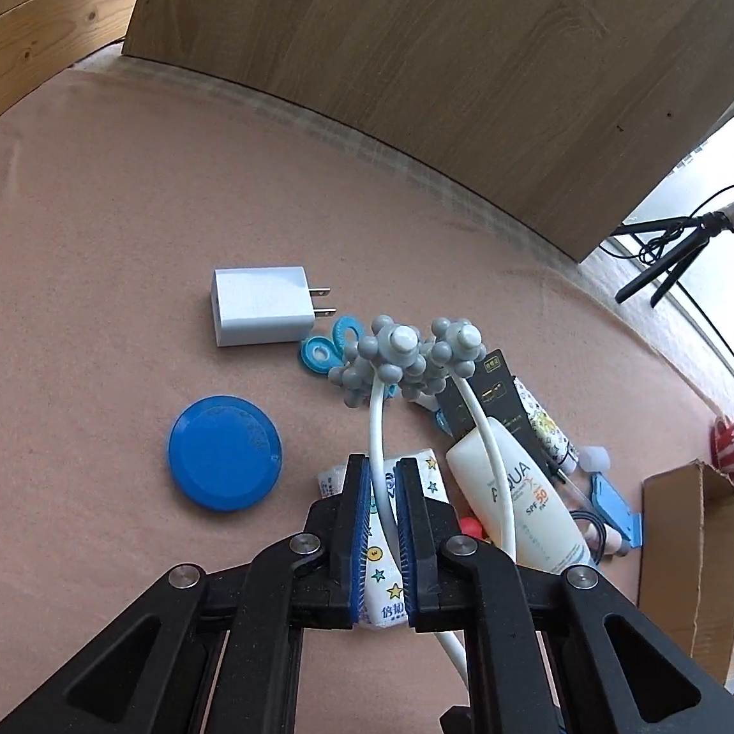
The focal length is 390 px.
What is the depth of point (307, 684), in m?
0.132
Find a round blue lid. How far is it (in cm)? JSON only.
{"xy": [223, 454], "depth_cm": 15.1}
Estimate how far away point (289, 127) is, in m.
0.276
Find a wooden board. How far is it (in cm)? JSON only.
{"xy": [443, 54], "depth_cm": 25.2}
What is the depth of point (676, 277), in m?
0.438
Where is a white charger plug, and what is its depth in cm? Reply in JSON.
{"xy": [260, 305], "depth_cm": 17.5}
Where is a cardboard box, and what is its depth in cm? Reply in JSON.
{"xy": [692, 542], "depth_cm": 22.2}
